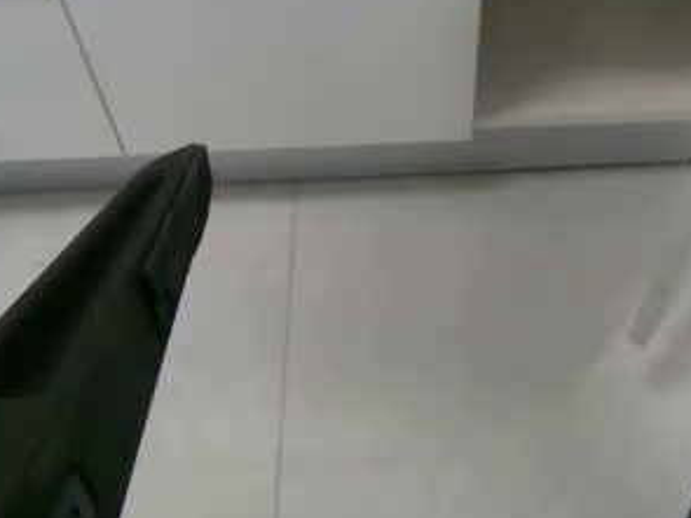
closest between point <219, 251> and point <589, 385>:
Point <589, 385>.
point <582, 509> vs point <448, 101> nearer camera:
Point <582, 509>.
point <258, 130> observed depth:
0.853 m.
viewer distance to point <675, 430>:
0.742 m.
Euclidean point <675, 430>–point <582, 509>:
0.129 m.
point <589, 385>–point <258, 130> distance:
0.443 m.
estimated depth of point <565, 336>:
0.816 m.
